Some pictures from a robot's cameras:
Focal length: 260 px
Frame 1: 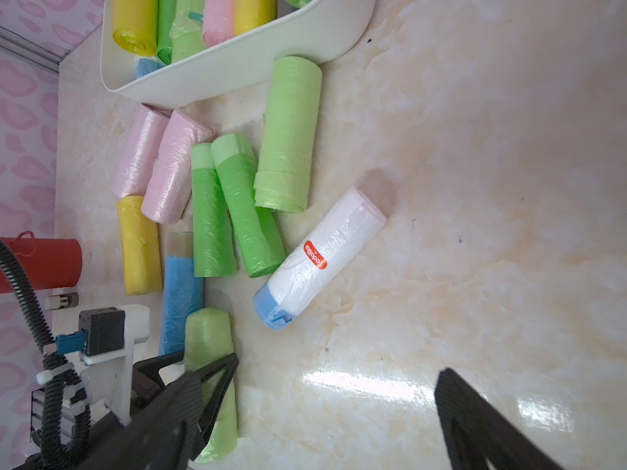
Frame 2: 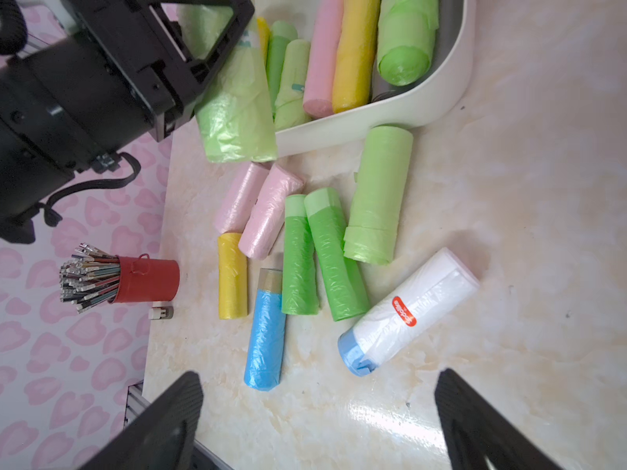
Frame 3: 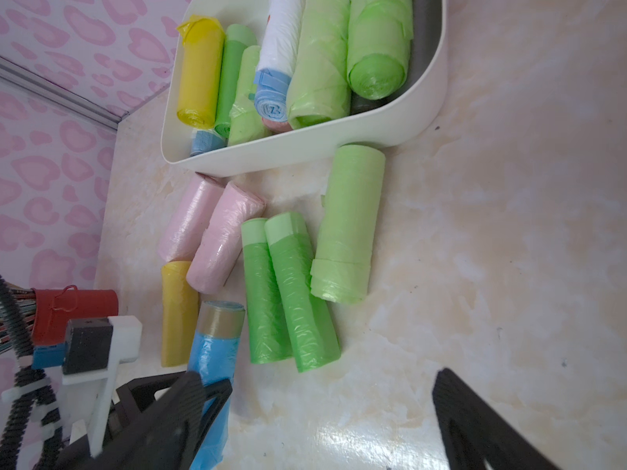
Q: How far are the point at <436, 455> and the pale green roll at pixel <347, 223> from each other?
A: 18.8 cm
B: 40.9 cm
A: A: 18.8 cm
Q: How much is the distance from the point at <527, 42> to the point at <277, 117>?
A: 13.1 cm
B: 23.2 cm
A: B: 23.2 cm
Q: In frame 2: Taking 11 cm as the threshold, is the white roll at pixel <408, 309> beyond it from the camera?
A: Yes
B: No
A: A: Yes
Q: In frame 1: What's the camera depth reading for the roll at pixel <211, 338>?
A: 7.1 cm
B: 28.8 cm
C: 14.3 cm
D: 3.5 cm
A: B: 28.8 cm
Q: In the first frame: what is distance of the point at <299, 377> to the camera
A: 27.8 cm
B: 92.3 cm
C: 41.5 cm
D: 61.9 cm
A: A: 27.8 cm
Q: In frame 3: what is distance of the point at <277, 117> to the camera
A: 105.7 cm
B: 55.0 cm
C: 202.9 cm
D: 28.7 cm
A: D: 28.7 cm
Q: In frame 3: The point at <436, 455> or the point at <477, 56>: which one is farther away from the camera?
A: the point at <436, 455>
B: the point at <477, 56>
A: B: the point at <477, 56>
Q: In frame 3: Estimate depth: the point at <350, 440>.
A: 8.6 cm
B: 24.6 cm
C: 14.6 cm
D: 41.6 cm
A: B: 24.6 cm
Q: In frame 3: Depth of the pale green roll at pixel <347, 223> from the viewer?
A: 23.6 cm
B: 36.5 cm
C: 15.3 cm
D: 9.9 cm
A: A: 23.6 cm
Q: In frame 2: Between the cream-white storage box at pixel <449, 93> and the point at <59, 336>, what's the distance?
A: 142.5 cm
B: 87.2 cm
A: B: 87.2 cm
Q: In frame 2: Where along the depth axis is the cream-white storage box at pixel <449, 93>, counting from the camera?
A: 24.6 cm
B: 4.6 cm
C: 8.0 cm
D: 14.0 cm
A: A: 24.6 cm
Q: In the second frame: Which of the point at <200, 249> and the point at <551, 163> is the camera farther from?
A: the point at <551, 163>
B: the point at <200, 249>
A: B: the point at <200, 249>
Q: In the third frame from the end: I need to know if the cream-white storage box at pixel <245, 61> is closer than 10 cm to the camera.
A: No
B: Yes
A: A: No
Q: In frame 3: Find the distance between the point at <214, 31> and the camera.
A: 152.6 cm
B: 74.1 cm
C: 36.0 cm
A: C: 36.0 cm
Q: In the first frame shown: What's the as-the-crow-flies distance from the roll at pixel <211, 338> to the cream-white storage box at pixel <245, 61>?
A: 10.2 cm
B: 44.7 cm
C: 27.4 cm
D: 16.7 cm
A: C: 27.4 cm
